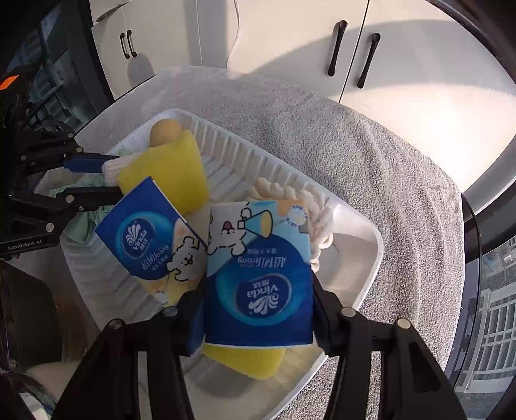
the tissue pack at (258, 273) how wide
Answer:
I'd put it at 5.0 centimeters.
Out of the yellow sponge at (174, 165) and the tissue pack at (258, 273), which is closer in?
Answer:
It's the tissue pack.
Estimate the camera's range to the white ribbed tray at (237, 393).
Answer:
The white ribbed tray at (237, 393) sits about 10.5 centimeters away.
